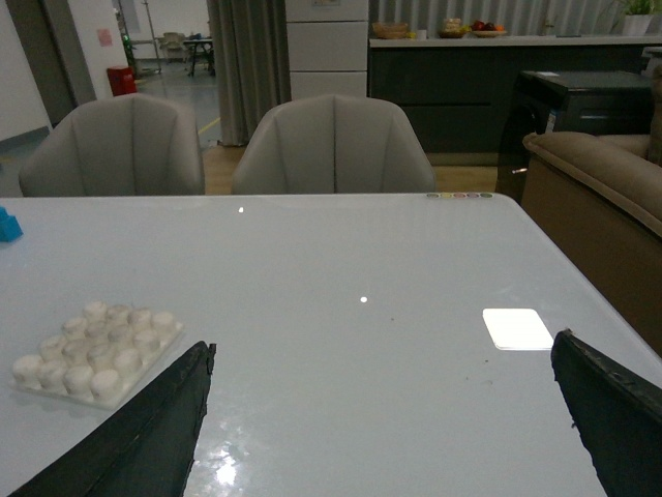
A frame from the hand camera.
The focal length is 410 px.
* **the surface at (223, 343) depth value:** 48.7 cm
